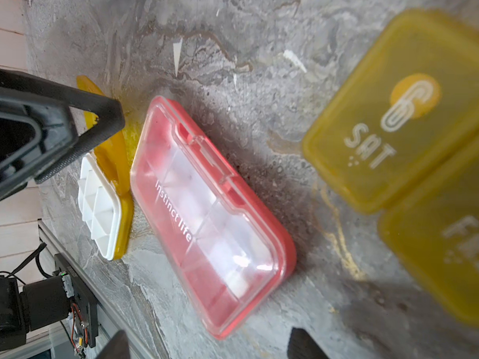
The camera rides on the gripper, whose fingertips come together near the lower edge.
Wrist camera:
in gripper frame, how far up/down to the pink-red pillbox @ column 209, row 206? Up: 2.8 centimeters
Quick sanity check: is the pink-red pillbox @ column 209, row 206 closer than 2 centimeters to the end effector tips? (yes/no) No
